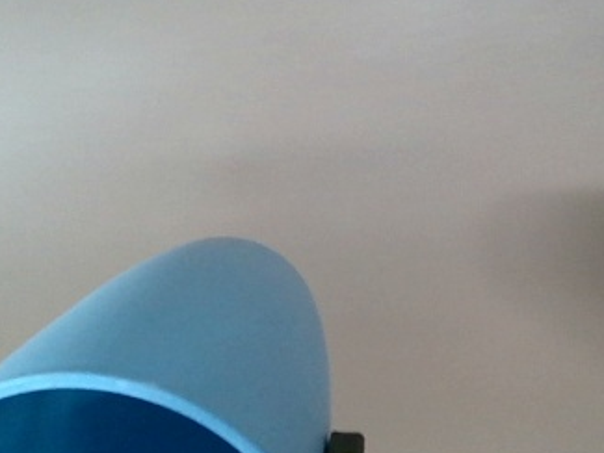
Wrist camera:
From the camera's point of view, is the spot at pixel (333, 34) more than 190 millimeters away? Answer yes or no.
yes
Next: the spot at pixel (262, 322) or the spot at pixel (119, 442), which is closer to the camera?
spot at pixel (262, 322)
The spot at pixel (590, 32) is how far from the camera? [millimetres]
311
